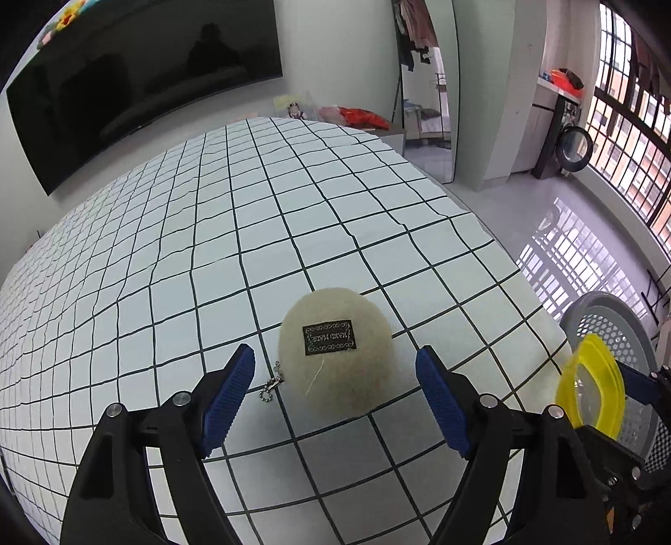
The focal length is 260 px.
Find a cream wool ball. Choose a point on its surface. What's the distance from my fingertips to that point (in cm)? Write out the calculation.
Where the fingertips would meet: at (335, 347), depth ≈ 13.1 cm
Cream wool ball: at (343, 383), depth ≈ 11.3 cm
Forward = object depth − fingertip depth = 11.3 − 13.1 = -1.8 cm
Right of the fingertips ≈ 0.4 cm
Down from the fingertips ≈ 1.3 cm
Distance = √(forward² + right² + down²) = √((-1.8)² + 0.4² + 1.3²) = 2.3 cm
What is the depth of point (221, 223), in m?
0.24
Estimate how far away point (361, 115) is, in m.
1.11
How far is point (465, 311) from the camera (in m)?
0.17
